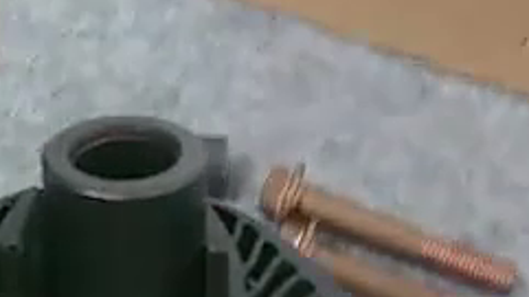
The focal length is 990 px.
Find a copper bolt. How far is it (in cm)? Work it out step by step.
Pixel: (286, 194)
Endpoints: (264, 186), (516, 266)
Size in the image = √((516 − 264)² + (266 − 186)²) = 264 px
True size ≈ 7.4 cm
Distance = focal length × true size ÷ size in the image = 990 × 7.4 ÷ 264 = 27.8 cm
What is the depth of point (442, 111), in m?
0.333
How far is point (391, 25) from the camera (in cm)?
34.3
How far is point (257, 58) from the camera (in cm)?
34.9
